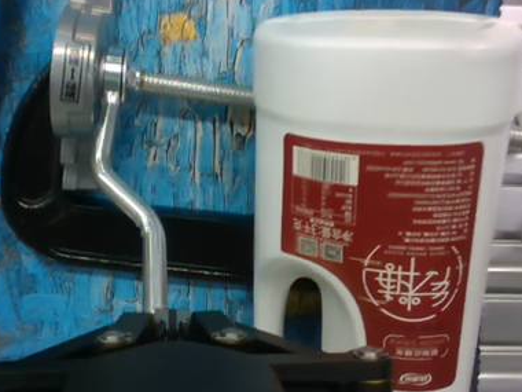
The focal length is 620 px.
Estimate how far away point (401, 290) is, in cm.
30.7
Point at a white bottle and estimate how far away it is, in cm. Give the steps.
Pixel: (386, 85)
Edge pixels: (256, 207), (495, 207)
Apparent size = 495 - 256 = 239 px
Actual size: about 11.7 cm
Distance from the camera = focal length * actual size / apparent size = 620 * 11.7 / 239 = 30.4 cm
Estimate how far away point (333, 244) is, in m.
0.311
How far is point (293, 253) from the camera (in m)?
0.326
